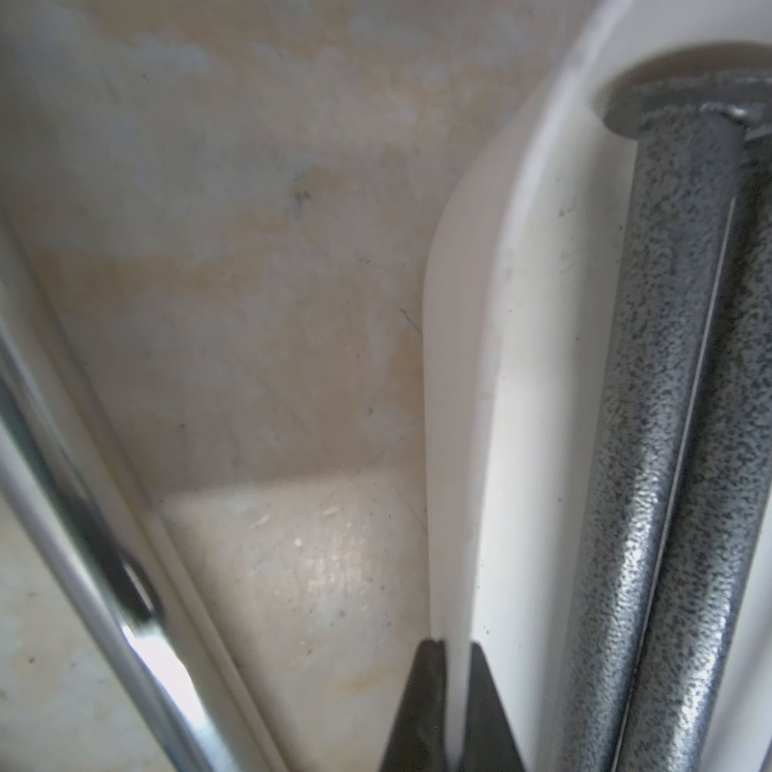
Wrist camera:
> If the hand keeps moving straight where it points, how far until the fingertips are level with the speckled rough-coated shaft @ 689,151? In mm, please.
33
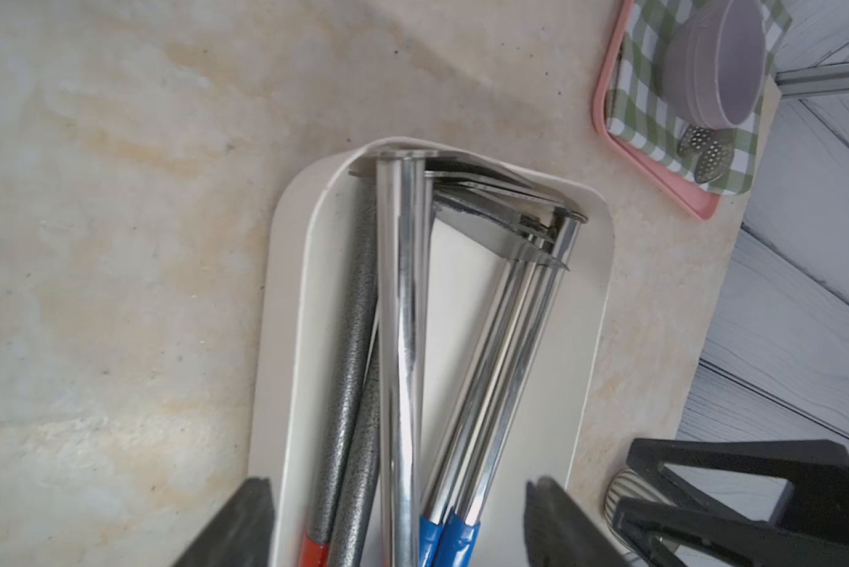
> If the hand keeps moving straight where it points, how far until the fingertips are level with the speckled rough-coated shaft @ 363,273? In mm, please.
155
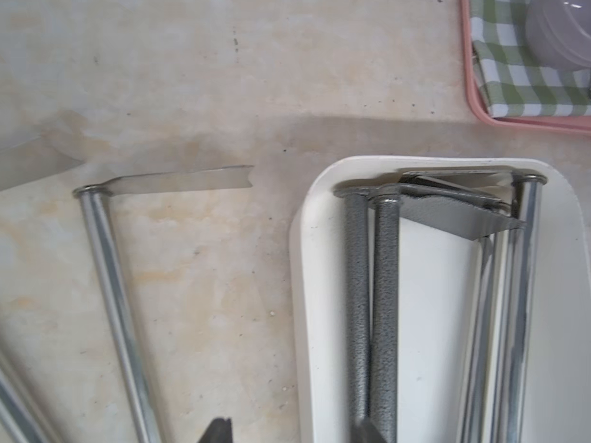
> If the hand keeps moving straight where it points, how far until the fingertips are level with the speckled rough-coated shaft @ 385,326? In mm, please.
134
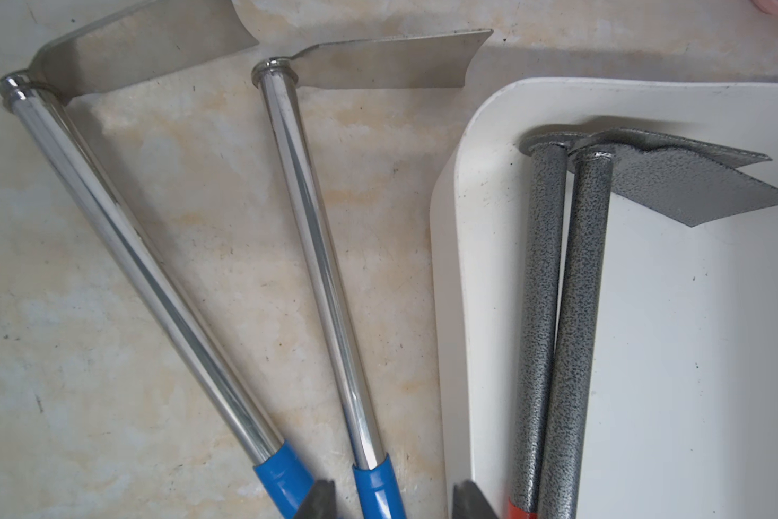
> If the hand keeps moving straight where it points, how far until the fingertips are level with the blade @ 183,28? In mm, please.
173
